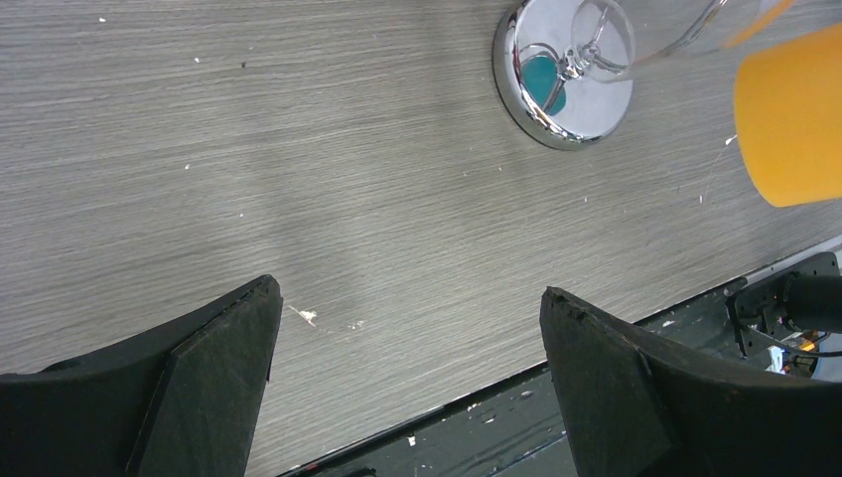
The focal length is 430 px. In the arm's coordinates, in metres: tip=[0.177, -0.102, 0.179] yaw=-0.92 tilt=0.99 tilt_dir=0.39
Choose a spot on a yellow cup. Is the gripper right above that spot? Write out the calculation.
Yellow cup: at (787, 84)
Where the gripper would land: (328, 279)
Error right in the image ~ 0.163 m
Error up in the image ~ 0.088 m
Image right, in the arm's axes = (cos(yaw), sin(yaw)) = (cos(-0.92), sin(-0.92)) = (0.606, -0.796)
Image up, in the arm's axes = (-sin(yaw), cos(yaw)) = (0.796, 0.606)
Move = error right * image right + error up * image up = 0.163 * (0.606, -0.796) + 0.088 * (0.796, 0.606) = (0.169, -0.076) m
Goal = tip + move = (0.177, -0.102) + (0.169, -0.076) = (0.346, -0.178) m
Length of the move = sqrt(0.169**2 + (-0.076)**2) = 0.185 m
Lined up (within 0.02 m)? 0.185 >= 0.02, so no
